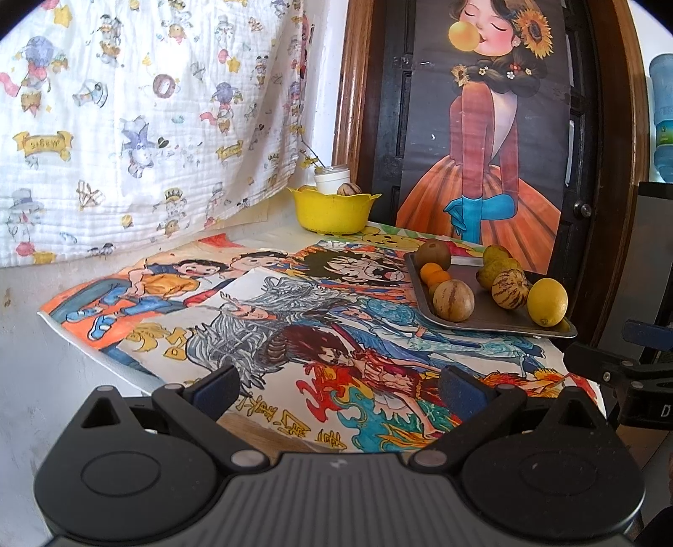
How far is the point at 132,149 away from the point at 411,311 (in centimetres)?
37.7

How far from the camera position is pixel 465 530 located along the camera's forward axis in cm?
3.7

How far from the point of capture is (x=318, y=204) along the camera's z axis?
653mm

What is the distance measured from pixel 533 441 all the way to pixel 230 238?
59.0 centimetres

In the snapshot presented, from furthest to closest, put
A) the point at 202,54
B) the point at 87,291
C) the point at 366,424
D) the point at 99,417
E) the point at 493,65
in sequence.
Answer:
the point at 493,65
the point at 202,54
the point at 87,291
the point at 366,424
the point at 99,417

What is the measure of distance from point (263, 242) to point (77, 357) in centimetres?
43.6

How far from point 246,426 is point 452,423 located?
0.126 m

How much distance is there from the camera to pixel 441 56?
802mm

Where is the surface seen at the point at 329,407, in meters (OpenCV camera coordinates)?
(-0.006, 0.068, 0.174)

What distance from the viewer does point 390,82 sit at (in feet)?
2.907

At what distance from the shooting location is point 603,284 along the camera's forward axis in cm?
72.0

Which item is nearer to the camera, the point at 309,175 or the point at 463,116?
the point at 309,175

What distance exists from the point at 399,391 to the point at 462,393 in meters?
0.102

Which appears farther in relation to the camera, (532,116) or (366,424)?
(532,116)

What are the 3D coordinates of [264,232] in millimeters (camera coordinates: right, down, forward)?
(-165, -133, 674)

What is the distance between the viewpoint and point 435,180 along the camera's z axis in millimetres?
966

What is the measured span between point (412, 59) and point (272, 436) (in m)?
1.151

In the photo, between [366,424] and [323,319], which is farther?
[323,319]

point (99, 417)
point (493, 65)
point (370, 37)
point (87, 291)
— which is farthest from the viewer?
point (493, 65)

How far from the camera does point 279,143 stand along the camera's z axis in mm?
602

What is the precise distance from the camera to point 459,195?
96.0 cm

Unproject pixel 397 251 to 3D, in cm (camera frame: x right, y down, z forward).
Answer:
(11.4, -7.9, 59.8)

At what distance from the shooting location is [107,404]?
0.071 m
